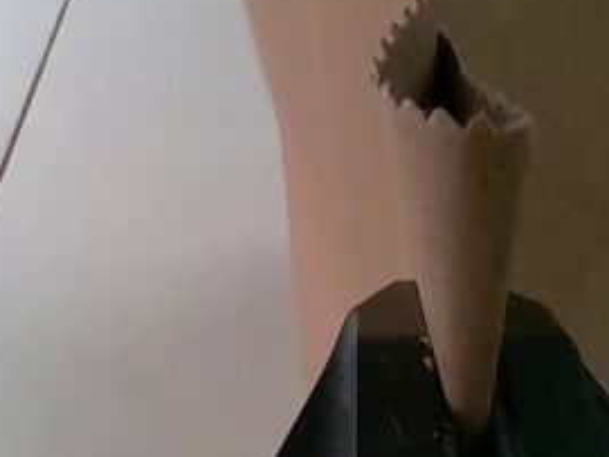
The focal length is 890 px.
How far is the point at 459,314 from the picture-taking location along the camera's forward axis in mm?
65

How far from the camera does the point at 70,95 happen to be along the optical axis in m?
0.357

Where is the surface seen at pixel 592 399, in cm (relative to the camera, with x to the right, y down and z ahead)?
(2.2, 1.3, 6.8)

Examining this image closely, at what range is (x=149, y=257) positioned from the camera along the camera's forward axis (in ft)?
0.932

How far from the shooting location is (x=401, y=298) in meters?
0.079

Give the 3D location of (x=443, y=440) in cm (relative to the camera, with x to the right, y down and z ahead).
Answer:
(1.0, 1.6, 6.5)

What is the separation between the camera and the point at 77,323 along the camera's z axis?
267 millimetres

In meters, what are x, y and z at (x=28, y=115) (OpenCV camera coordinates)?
(-0.107, -0.044, 0.350)

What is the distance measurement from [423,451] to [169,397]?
0.613ft

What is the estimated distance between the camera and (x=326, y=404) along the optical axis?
0.225 feet

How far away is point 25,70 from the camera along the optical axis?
1.224 ft

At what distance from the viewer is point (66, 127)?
1.120ft

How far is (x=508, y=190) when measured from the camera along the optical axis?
6.0 cm
